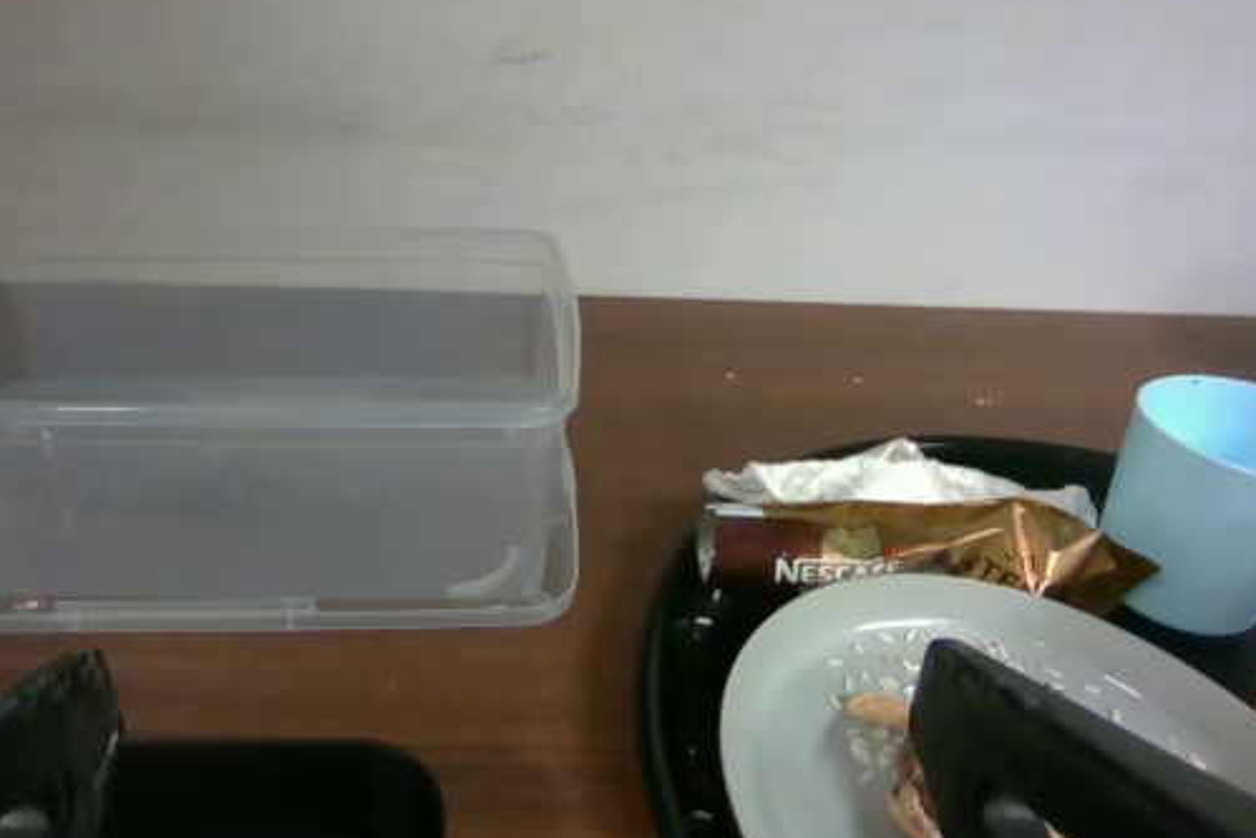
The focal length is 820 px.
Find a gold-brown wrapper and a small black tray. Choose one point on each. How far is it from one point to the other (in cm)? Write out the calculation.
Gold-brown wrapper: at (781, 547), depth ≈ 32.5 cm
Small black tray: at (703, 622), depth ≈ 32.7 cm
Offset across the image ≈ 4.3 cm
Depth offset = 32.7 − 32.5 = 0.2 cm
Distance = √(offset across the image² + depth offset²) = √(4.3² + 0.2²) = 4.3 cm
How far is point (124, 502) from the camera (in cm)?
30.5
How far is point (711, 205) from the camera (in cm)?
59.4
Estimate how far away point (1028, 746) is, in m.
0.075
